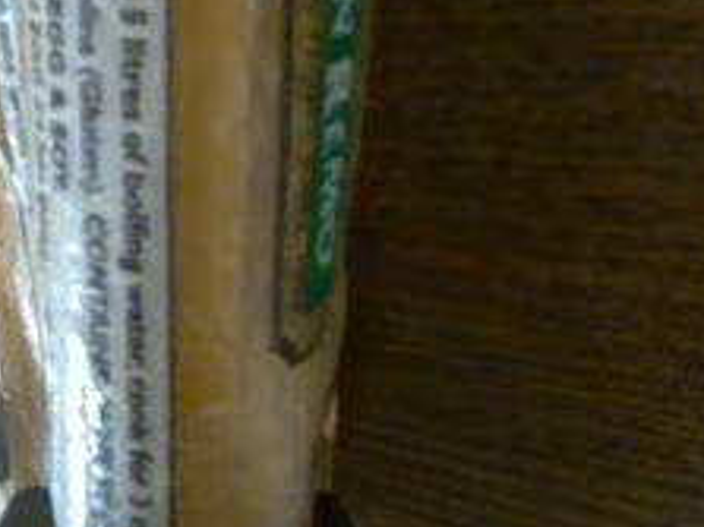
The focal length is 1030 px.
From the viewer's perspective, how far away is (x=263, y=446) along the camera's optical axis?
0.067 meters

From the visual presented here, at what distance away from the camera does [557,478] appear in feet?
0.317

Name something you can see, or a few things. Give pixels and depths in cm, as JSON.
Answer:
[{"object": "packet", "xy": [121, 17], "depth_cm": 5.5}]

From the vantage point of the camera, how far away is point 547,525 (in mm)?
99

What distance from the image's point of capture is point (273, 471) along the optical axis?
6.9 cm

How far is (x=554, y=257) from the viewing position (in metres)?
0.089

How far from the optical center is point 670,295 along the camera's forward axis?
85mm

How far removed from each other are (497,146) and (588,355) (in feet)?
0.062

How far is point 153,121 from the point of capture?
0.057 metres

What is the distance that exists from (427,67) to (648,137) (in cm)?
1.9

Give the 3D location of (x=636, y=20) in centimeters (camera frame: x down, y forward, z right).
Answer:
(-1.8, 7.9, 2.1)

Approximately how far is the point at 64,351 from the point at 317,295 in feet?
0.055

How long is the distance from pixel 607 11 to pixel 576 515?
0.044m

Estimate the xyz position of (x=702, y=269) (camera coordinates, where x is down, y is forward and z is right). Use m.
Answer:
(0.000, 0.084, 0.026)

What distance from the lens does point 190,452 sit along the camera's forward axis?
66 millimetres

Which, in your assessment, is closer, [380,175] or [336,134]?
[336,134]

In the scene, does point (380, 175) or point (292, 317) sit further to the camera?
point (380, 175)

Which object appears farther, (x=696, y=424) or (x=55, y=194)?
(x=696, y=424)
